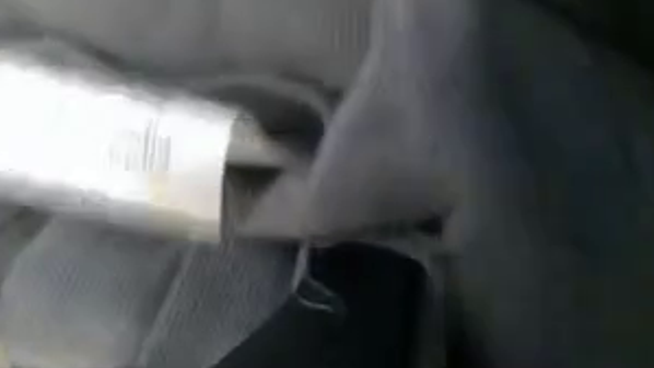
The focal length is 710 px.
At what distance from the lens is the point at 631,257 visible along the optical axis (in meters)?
0.091

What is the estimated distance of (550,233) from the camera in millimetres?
92

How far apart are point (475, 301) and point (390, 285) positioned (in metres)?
0.011

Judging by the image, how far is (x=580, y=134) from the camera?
0.092 m

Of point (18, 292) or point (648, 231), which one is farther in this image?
point (18, 292)

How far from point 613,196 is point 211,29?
6.1 cm

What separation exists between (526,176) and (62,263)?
0.244 ft

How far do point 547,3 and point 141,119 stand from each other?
0.059m

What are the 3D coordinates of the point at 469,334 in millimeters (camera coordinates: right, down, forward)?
(16, 16, 80)

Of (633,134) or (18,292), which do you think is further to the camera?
(18,292)

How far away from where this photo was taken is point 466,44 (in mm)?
92

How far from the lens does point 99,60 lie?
0.357 ft

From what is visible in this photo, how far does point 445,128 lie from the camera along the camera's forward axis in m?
0.094

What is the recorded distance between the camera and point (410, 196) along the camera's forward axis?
0.097 meters

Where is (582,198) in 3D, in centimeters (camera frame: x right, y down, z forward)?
(3.3, 0.2, 9.2)

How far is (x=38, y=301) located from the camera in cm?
11.9

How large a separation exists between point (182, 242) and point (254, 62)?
3.0cm

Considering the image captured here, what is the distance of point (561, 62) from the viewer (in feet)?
0.301

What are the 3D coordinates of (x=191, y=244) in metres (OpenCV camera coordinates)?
(-0.021, 0.009, 0.111)

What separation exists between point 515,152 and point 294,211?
32mm

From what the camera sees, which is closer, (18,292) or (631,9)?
(631,9)
